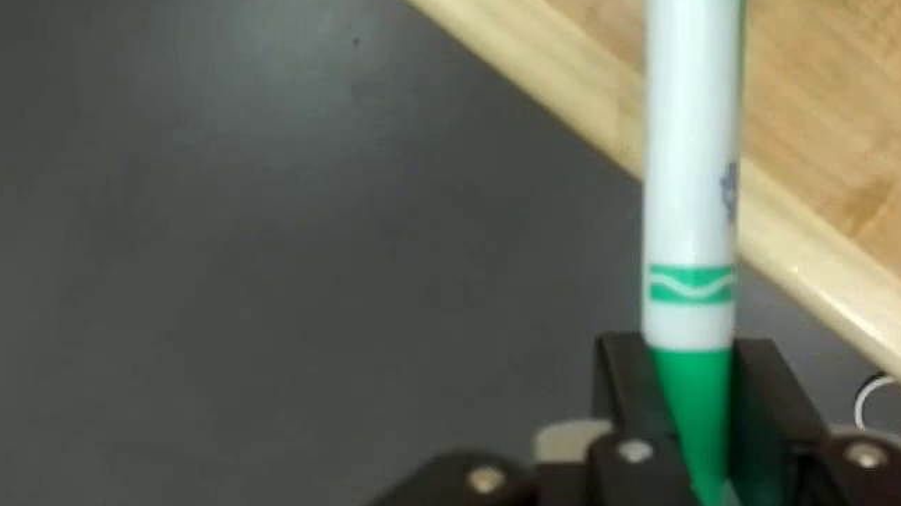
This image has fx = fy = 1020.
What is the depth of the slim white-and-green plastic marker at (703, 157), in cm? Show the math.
Actual size ≈ 1.4 cm
Endpoints: (643, 155), (737, 159)
Apparent size = √((737 − 643)² + (159 − 155)²) = 94 px
Depth = focal length × actual size / apparent size = 1020 × 1.4 / 94 = 15.2 cm
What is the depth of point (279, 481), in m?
1.320
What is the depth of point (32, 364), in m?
1.406
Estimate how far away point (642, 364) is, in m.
0.153
